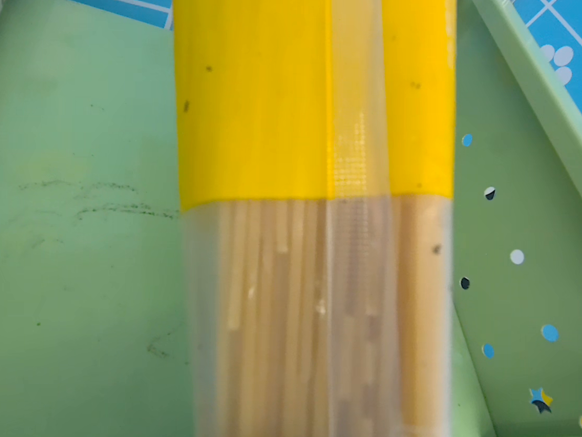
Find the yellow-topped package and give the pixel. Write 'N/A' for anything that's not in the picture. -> (311, 148)
